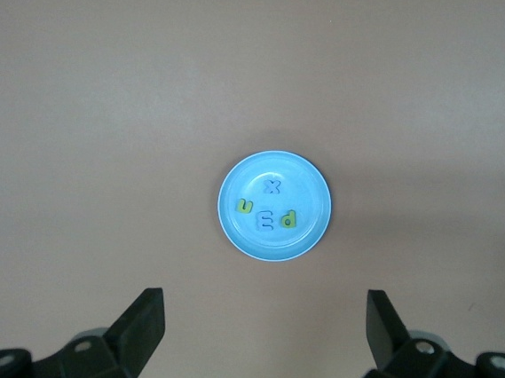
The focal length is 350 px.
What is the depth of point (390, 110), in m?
0.616
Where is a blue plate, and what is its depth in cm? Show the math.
Location: (275, 200)
Opposite edges: (217, 205), (330, 205)
Span in pixels = 330 - 217 = 113 px
Actual span ≈ 20.0 cm
Depth = focal length · actual span / span in pixels = 350 · 20.0 / 113 = 61.9 cm
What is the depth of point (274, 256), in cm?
62.3
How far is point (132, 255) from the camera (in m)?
0.638
